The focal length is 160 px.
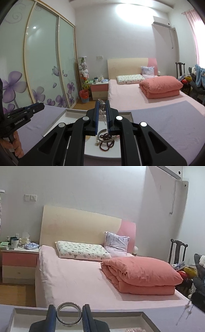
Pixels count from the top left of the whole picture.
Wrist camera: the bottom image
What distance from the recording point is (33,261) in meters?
1.72

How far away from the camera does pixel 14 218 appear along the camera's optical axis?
1.83 m

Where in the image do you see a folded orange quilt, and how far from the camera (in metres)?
(140, 275), 1.237 metres

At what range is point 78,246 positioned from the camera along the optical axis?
2.02 meters

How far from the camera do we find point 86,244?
2254 millimetres

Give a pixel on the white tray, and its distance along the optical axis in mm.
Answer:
(16, 321), 258 mm

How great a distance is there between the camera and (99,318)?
33.7 cm

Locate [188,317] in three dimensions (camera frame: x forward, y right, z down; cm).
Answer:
(47.0, 32.8, 22.8)

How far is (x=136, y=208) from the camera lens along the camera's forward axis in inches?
100.53

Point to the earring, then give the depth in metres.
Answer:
(187,312), 0.510 metres

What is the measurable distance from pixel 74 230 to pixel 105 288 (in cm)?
115.1

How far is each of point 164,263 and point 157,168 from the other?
6.555ft

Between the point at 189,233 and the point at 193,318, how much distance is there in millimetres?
2747

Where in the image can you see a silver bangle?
(68, 315)

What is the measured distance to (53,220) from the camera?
2.00 meters

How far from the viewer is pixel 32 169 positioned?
177.5 centimetres

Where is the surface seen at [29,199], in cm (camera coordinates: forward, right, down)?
(186.2, -93.1, -69.4)

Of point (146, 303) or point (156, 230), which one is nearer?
point (146, 303)

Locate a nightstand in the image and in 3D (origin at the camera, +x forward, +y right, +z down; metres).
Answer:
(18, 265), at (1.668, -0.992, 0.180)

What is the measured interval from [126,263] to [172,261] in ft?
5.59

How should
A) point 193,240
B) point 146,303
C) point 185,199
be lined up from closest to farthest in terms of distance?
point 146,303 → point 193,240 → point 185,199

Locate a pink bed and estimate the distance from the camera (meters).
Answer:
[95, 283], 1.292 meters

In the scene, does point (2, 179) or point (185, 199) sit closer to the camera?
point (2, 179)
